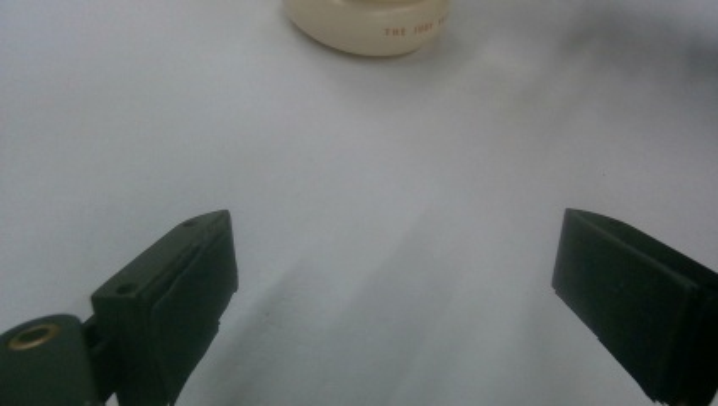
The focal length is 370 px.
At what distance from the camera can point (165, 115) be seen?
0.538 ft

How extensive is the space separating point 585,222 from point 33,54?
0.776ft

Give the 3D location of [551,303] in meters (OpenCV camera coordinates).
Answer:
(0.074, 0.039, 0.141)

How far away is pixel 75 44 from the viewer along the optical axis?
0.594 feet

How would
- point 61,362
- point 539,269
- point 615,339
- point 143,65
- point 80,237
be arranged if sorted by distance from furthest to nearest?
point 143,65
point 539,269
point 80,237
point 615,339
point 61,362

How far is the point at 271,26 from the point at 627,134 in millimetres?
217

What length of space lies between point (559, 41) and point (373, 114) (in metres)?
0.17

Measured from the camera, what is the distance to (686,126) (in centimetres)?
22.5

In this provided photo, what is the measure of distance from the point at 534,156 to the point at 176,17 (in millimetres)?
210

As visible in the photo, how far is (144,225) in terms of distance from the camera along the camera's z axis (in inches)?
5.23

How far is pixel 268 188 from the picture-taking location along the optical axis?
15.0 cm

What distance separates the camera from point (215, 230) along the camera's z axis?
0.269 ft

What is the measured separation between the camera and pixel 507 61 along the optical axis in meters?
0.23

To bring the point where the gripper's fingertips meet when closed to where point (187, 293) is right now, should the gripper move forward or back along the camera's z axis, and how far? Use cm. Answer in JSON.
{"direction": "back", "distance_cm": 4.5}

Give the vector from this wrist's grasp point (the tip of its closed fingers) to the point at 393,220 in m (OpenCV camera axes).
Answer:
(0.005, 0.000, 0.038)

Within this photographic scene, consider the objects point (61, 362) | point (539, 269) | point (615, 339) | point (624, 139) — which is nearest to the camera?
point (61, 362)

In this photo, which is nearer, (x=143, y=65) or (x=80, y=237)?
(x=80, y=237)

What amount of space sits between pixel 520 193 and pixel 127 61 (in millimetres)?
201

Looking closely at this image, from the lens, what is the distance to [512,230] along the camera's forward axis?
15.8cm

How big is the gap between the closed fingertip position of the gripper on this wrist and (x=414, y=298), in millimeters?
35

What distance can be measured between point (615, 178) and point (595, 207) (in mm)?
28

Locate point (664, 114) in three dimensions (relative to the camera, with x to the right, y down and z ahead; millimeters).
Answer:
(192, -56, 229)

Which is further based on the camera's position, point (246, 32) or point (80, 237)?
point (246, 32)

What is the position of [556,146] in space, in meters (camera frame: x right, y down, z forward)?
(0.105, -0.030, 0.194)

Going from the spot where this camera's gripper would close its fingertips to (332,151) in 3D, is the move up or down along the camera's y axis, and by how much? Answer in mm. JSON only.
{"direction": "up", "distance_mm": 31}

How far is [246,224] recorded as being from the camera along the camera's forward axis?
0.14 m

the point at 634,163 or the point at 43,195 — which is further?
the point at 634,163
